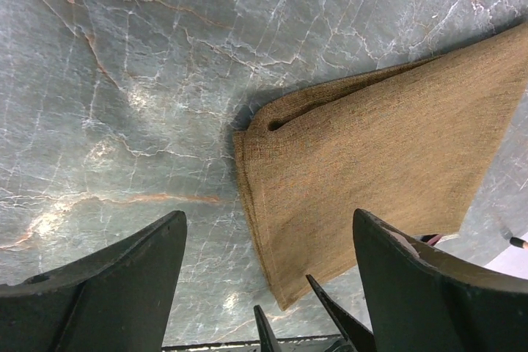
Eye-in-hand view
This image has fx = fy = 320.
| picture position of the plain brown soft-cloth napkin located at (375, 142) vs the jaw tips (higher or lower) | Higher |
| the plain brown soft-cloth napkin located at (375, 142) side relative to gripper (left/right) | Right |
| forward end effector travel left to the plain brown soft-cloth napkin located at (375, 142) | 7 cm |
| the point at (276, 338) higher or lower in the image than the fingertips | Lower |
